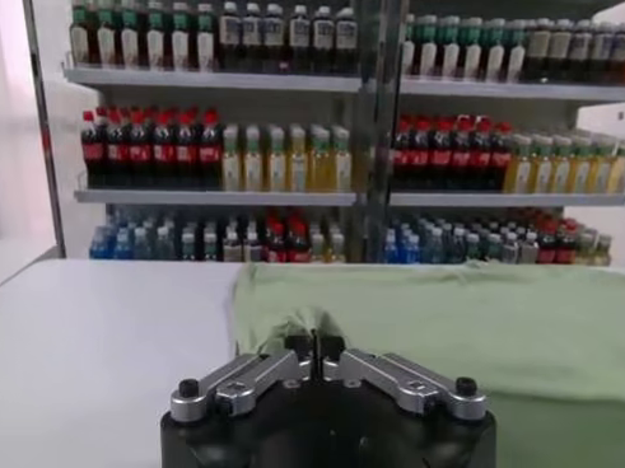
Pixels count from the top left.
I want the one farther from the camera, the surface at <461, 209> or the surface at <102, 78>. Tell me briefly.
The more distant is the surface at <461, 209>.
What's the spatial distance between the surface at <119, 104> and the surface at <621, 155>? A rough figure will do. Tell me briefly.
I'd say 1.8 m.
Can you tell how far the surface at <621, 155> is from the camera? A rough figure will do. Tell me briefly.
Depth: 1.5 m.
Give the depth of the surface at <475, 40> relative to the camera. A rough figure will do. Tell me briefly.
Its depth is about 1.4 m.
